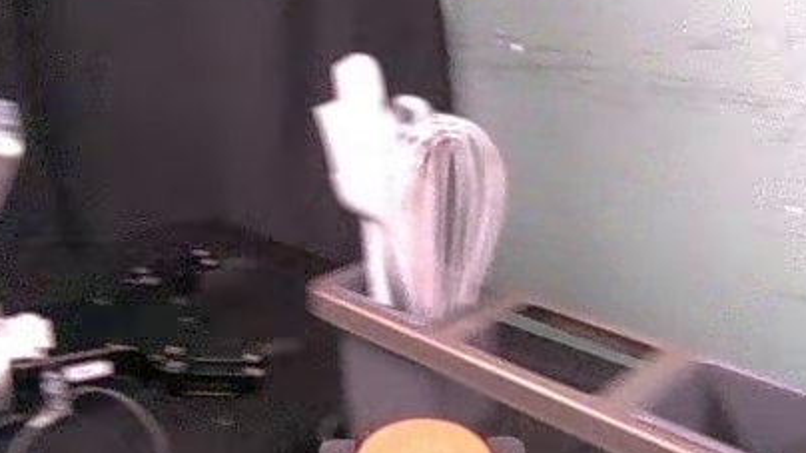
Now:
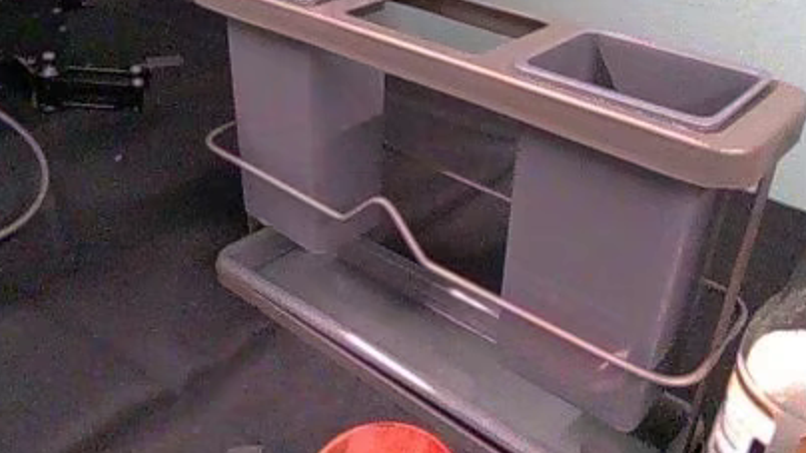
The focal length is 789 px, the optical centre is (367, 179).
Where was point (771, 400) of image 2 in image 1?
out of view
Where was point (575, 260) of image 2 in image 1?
out of view
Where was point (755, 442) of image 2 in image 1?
out of view
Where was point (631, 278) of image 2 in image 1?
out of view
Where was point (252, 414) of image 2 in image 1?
out of view
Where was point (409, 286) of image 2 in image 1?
out of view
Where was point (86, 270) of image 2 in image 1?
out of view
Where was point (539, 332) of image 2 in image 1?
out of view
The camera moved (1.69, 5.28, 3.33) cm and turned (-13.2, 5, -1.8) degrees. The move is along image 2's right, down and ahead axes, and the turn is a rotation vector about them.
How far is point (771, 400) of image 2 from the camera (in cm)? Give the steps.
Same point in image 1: out of view, so can't triangulate
Estimated depth ≈ 22.6 cm
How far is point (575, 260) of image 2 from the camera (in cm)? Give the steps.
Same point in image 1: out of view, so can't triangulate
Estimated depth ≈ 26.0 cm
